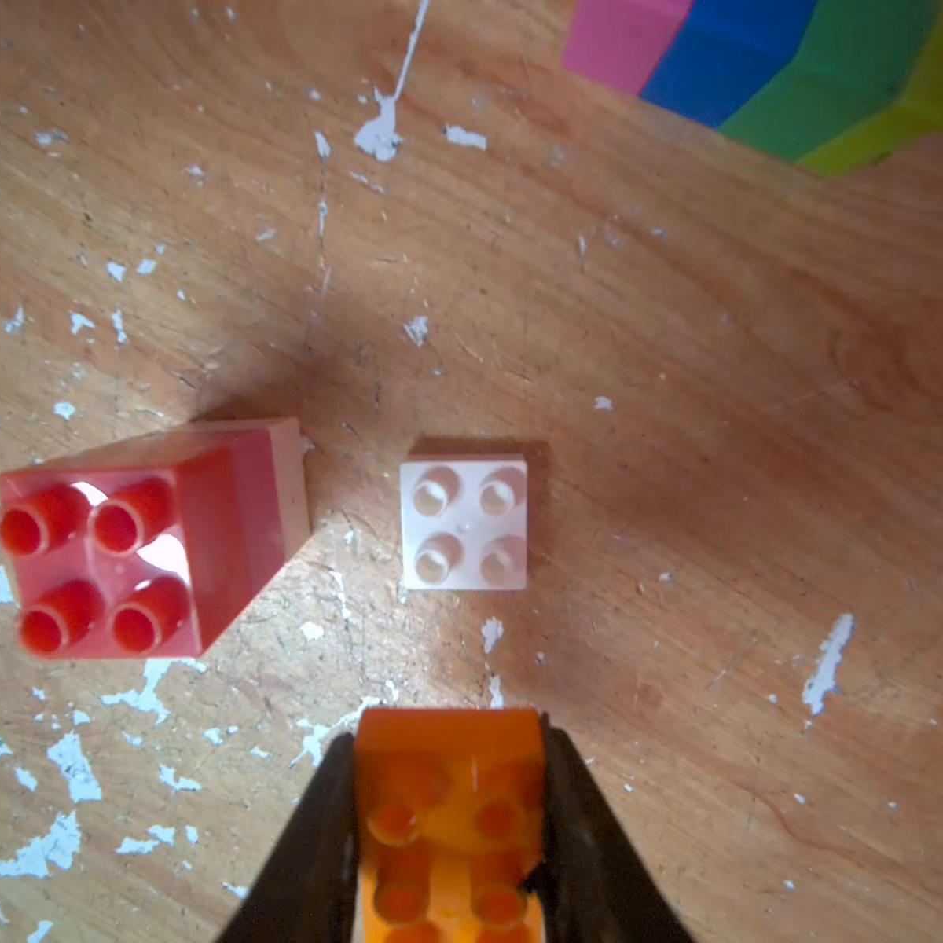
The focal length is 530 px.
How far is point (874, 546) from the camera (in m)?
0.14
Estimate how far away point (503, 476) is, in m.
0.13
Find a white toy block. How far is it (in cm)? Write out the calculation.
Position in the image: (463, 493)
Opposite edges: (463, 455), (464, 589)
Apparent size = √((464 - 463)² + (589 - 455)²) = 134 px
Real size ≈ 3.2 cm
Distance from the camera = focal length × real size / apparent size = 530 × 3.2 / 134 = 12.7 cm
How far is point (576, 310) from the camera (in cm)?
13.2
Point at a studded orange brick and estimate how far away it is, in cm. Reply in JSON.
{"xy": [447, 768], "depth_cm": 8.5}
